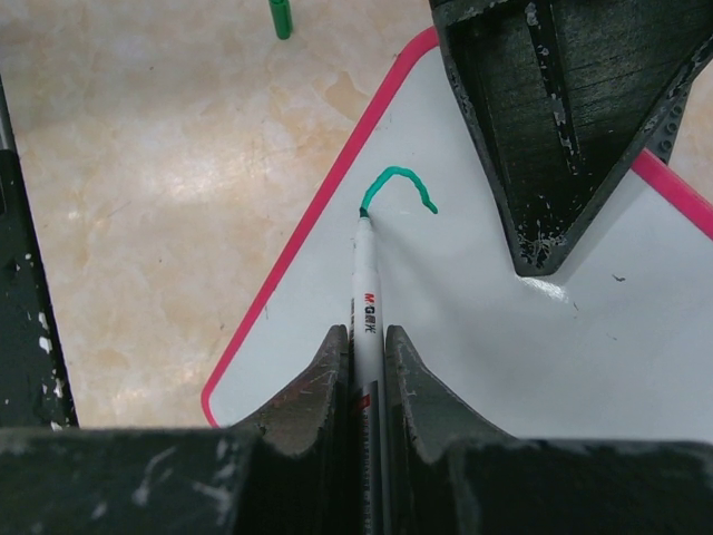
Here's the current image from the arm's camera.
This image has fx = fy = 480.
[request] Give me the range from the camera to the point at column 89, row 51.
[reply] Approx. 38.0 centimeters.
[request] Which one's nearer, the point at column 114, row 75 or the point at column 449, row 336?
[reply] The point at column 449, row 336.
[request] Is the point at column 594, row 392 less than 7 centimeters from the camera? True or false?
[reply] False.
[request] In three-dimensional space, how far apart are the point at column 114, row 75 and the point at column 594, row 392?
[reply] Approx. 39.2 centimeters.
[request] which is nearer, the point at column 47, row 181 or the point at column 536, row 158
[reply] The point at column 536, row 158.
